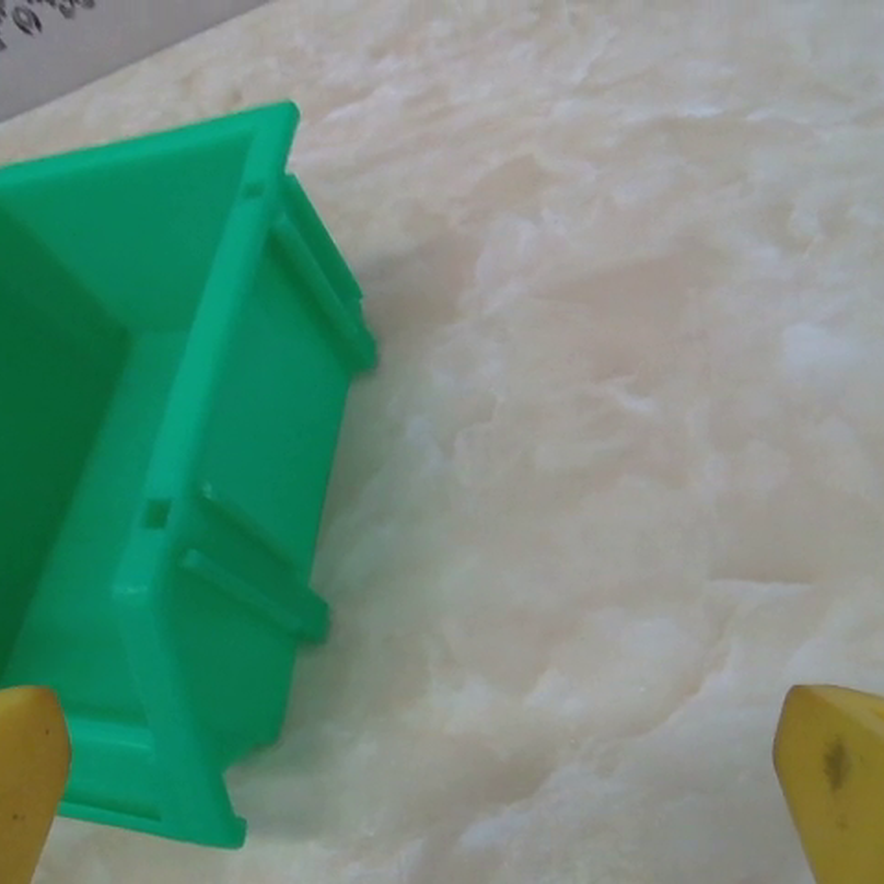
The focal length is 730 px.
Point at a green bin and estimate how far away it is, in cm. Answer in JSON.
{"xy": [107, 500], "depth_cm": 25.0}
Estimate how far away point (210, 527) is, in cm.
15.1
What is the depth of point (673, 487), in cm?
19.1
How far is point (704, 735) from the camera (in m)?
0.16
